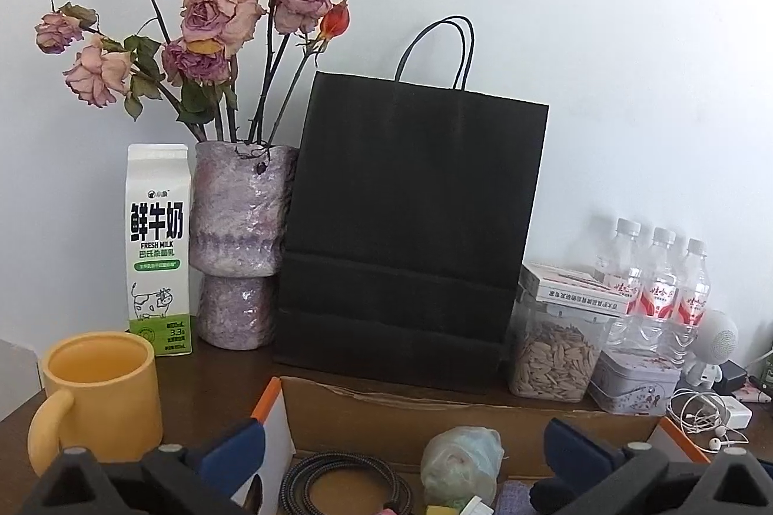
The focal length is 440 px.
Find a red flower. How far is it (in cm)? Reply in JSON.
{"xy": [334, 22], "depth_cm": 28.9}
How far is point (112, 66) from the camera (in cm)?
29.7
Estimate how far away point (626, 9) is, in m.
0.448
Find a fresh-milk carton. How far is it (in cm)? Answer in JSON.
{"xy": [158, 168], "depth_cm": 38.4}
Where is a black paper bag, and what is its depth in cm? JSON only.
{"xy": [415, 184], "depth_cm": 43.6}
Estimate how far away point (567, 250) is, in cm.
56.0
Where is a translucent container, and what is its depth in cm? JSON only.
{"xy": [560, 341], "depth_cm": 46.7}
